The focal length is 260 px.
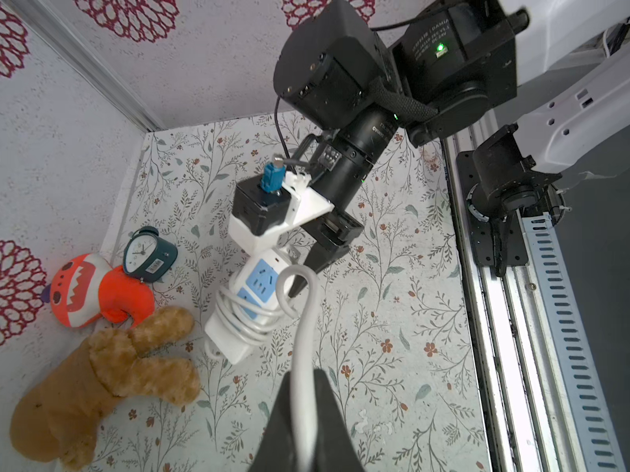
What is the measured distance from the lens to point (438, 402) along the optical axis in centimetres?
38.1

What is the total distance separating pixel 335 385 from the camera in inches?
16.46

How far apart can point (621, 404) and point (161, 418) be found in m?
0.679

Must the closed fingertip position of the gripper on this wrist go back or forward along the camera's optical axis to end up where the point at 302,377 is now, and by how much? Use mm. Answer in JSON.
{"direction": "back", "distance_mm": 19}

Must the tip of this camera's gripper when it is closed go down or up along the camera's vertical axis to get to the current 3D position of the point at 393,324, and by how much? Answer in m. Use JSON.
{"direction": "down", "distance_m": 0.083}

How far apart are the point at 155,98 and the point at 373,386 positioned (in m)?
0.778

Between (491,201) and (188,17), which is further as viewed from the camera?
(188,17)

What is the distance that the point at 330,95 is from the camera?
197 millimetres

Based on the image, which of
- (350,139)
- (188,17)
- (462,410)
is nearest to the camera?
(350,139)

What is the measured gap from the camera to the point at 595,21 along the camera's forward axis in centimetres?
17.8

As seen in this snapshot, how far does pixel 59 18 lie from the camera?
488 millimetres

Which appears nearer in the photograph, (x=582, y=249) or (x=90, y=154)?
(x=582, y=249)

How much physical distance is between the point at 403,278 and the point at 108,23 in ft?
2.344

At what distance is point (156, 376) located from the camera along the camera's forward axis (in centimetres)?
41.3

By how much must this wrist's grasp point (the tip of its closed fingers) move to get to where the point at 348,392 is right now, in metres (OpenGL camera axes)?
(0.052, -0.176, -0.315)

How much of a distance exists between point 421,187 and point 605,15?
32.1cm

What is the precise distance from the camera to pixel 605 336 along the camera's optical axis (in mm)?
376

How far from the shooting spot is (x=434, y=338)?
409mm

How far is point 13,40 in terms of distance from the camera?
452 millimetres

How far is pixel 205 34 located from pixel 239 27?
0.072m

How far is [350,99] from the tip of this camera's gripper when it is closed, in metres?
0.185

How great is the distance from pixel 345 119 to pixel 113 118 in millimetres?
685

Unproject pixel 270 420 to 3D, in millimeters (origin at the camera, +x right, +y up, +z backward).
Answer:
(-12, -46, -71)

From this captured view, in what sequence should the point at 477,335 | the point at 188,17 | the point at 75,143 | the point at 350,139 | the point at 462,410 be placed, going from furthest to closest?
the point at 75,143
the point at 188,17
the point at 477,335
the point at 462,410
the point at 350,139

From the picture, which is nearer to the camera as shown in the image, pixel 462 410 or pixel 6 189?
pixel 462 410

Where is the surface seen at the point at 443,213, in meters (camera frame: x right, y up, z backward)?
(0.226, 0.037, -0.470)

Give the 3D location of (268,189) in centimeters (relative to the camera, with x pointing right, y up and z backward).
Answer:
(-3.5, 3.3, -19.8)
